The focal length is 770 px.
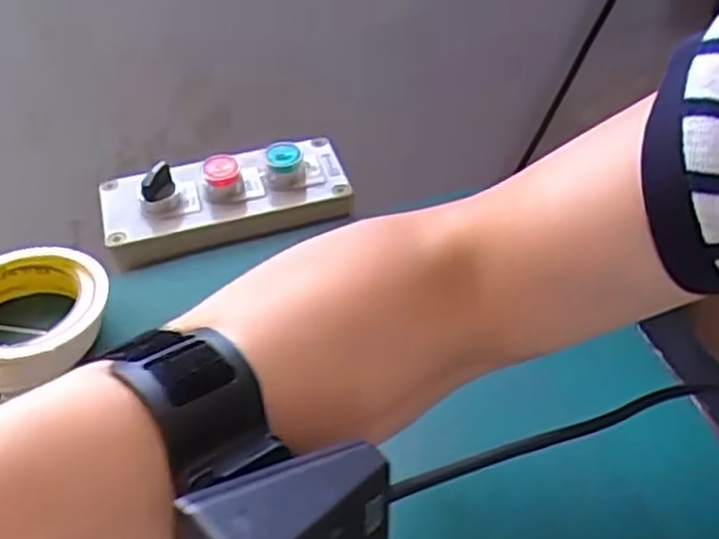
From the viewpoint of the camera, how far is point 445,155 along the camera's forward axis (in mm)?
1460

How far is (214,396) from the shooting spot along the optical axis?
0.222 metres

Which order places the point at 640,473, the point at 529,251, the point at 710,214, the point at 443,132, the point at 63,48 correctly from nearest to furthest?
the point at 710,214 < the point at 529,251 < the point at 640,473 < the point at 63,48 < the point at 443,132

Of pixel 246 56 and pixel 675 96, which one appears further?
pixel 246 56

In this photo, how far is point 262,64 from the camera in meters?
1.041

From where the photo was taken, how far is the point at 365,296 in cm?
26.9

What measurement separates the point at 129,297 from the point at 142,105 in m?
0.604

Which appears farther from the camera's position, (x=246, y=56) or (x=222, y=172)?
(x=246, y=56)

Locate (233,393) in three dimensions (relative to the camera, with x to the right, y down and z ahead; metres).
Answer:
(-0.038, 0.037, 0.226)

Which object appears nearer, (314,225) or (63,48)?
(314,225)

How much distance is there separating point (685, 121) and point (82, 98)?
2.819 ft

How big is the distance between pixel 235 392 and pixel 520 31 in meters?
1.247

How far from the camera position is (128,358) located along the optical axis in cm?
22.7

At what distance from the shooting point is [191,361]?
223 mm

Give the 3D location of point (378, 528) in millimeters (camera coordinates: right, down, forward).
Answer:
(5, 78, 230)

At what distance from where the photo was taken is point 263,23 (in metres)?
0.908

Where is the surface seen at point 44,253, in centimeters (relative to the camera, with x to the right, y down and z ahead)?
(-19.9, -1.0, 47.2)

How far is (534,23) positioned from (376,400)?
1.198m

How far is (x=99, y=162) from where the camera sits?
3.673 feet

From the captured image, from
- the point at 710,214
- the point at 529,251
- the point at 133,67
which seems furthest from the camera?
the point at 133,67

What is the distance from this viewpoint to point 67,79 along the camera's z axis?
0.886 metres

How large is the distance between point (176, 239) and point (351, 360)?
0.946ft

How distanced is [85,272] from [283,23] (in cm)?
58.0
